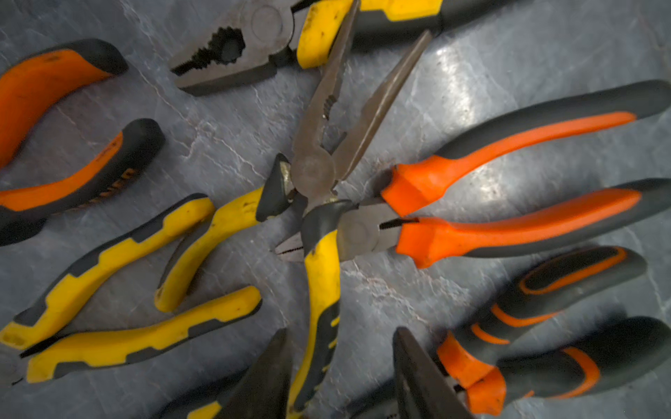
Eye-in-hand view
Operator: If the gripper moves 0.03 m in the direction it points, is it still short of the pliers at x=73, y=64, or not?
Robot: Yes
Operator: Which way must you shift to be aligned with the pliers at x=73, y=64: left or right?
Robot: left
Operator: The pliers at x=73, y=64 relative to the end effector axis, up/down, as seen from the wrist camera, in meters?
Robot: 0.093 up
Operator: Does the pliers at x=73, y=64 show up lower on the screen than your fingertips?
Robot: No
